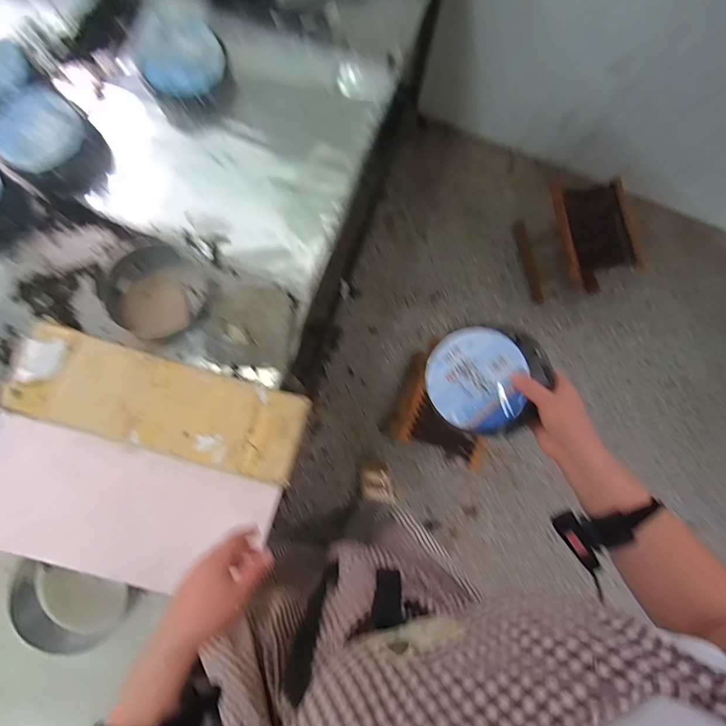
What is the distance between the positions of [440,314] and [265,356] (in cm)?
93.4

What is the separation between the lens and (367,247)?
4.984 ft

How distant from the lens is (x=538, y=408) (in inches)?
19.76

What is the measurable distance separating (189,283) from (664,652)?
2.637 ft

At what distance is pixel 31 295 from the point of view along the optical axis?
73.8 centimetres

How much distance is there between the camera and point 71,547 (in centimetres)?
57.2

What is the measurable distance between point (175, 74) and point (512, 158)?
1.33 meters

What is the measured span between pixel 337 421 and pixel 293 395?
0.72m

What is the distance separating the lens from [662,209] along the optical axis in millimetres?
1561

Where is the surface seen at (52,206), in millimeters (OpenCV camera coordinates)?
(-611, -307, 765)

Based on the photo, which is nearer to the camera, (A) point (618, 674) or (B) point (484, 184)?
(A) point (618, 674)

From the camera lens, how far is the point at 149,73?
0.77 meters

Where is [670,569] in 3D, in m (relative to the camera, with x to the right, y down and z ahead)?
(0.320, 0.215, 0.401)

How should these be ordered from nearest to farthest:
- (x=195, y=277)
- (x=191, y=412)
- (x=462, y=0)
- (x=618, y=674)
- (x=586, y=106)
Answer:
(x=618, y=674)
(x=191, y=412)
(x=195, y=277)
(x=462, y=0)
(x=586, y=106)

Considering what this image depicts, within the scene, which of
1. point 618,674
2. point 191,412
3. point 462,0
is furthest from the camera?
point 462,0

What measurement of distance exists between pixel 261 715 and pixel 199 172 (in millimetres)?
880

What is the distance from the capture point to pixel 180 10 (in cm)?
84.6

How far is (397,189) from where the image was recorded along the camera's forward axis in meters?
1.54

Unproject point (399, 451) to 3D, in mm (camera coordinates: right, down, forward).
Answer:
(131, 321, 1392)

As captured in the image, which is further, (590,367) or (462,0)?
(590,367)

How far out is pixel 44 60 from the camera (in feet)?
2.70

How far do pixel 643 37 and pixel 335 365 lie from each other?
4.353ft

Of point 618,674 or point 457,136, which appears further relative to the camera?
point 457,136
